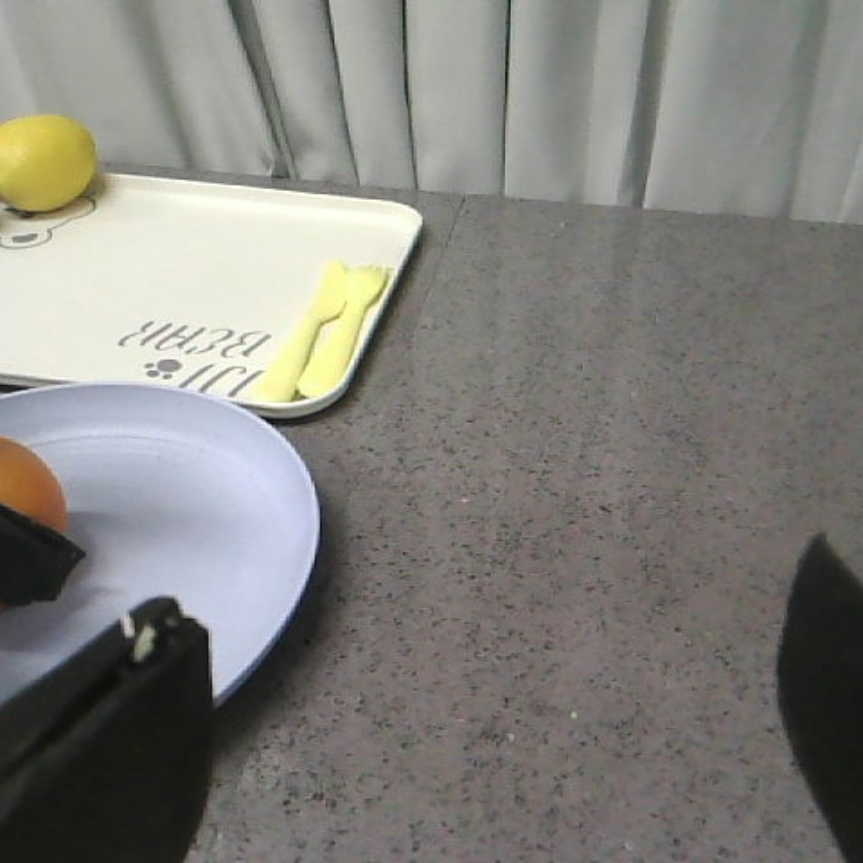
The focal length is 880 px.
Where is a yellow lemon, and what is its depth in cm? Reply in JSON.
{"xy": [38, 160], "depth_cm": 62.6}
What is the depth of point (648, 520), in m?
0.42
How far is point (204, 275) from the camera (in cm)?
58.9
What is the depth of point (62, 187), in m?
0.65
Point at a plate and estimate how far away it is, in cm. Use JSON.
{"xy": [195, 511], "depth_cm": 41.0}
